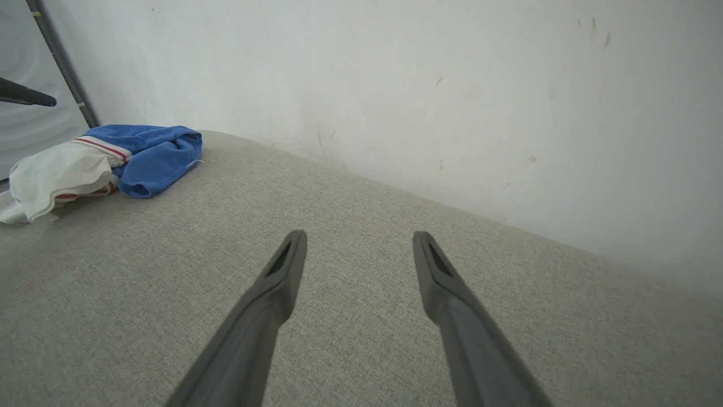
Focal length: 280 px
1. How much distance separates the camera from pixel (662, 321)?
Around 8.5 inches.
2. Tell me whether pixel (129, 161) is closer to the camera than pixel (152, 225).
No.
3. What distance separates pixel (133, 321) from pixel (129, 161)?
Around 9.9 inches.
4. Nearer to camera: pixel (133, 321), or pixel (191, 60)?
Pixel (133, 321).
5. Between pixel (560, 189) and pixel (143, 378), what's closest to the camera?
Pixel (143, 378).
